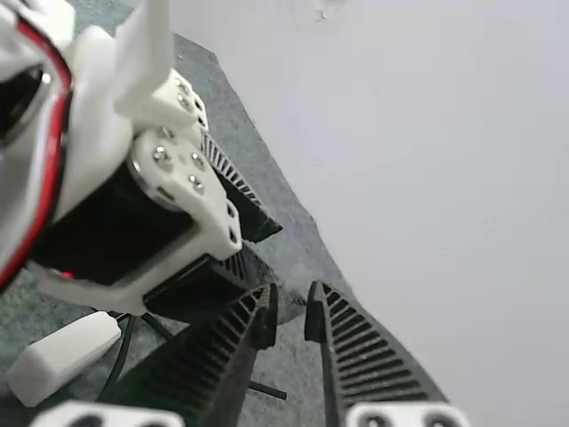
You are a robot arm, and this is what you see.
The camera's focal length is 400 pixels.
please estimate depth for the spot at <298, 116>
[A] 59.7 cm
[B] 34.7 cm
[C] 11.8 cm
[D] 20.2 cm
[A]
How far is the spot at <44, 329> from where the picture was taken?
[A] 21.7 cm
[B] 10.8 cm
[A]
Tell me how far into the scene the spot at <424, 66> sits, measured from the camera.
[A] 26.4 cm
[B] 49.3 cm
[B]
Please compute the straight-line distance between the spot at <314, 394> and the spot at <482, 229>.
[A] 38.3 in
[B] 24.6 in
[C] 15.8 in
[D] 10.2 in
[D]
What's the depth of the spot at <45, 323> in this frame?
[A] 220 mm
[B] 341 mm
[A]
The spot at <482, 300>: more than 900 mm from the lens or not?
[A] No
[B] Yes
[A]
